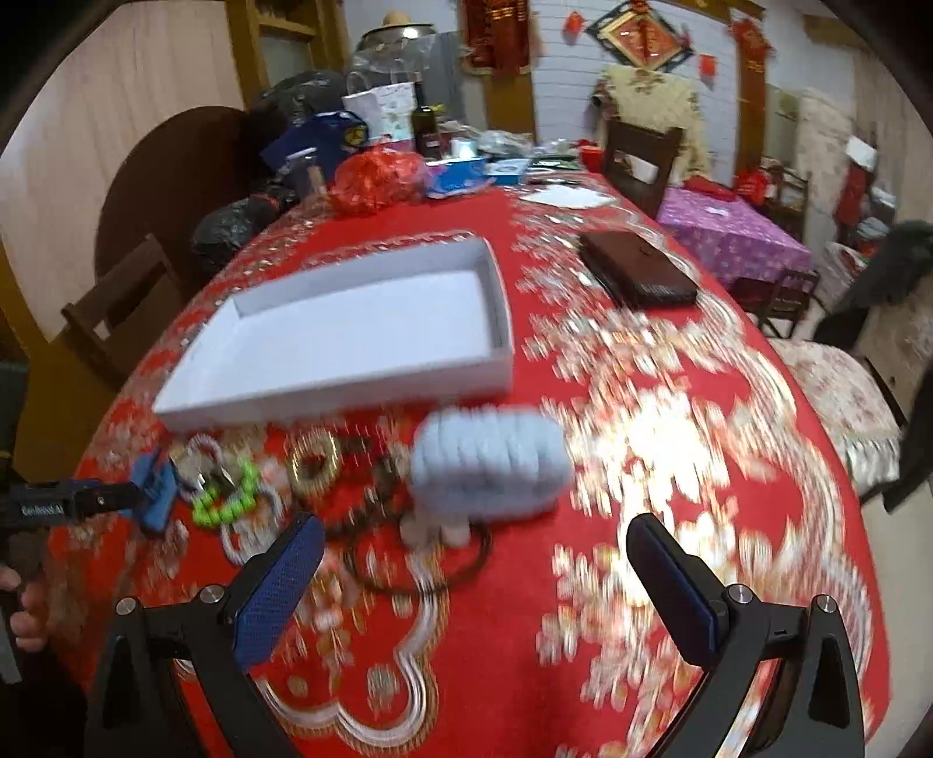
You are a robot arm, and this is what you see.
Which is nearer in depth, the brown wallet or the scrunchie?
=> The scrunchie.
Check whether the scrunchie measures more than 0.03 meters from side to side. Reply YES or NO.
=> YES.
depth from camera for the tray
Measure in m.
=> 0.330 meters.
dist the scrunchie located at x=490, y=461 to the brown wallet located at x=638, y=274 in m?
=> 0.270 meters.
